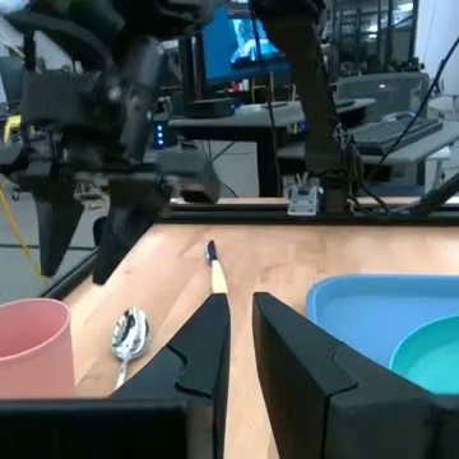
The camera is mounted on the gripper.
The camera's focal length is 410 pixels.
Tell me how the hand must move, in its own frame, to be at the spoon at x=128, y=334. left by 86 mm, down by 199 mm and forward by 285 mm
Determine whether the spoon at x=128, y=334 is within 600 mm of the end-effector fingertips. yep
